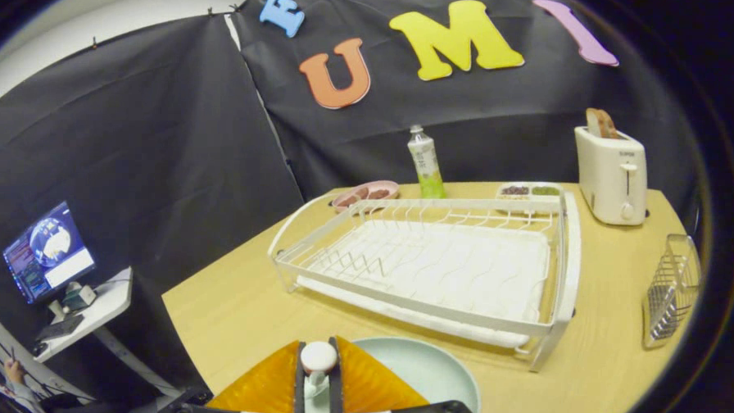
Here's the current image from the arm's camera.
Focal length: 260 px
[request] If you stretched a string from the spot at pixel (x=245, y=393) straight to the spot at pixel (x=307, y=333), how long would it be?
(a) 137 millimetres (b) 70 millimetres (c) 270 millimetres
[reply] (c)
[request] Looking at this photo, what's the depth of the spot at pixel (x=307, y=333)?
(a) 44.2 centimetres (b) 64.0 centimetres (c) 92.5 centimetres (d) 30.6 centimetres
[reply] (d)
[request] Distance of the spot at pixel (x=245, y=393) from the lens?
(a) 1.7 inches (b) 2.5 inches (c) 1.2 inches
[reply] (b)
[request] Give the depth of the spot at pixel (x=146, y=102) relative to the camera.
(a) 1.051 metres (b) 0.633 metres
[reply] (b)
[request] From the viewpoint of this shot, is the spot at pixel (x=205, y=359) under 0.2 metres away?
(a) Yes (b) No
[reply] (b)
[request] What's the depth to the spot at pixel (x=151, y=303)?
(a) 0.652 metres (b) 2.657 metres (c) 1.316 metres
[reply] (a)
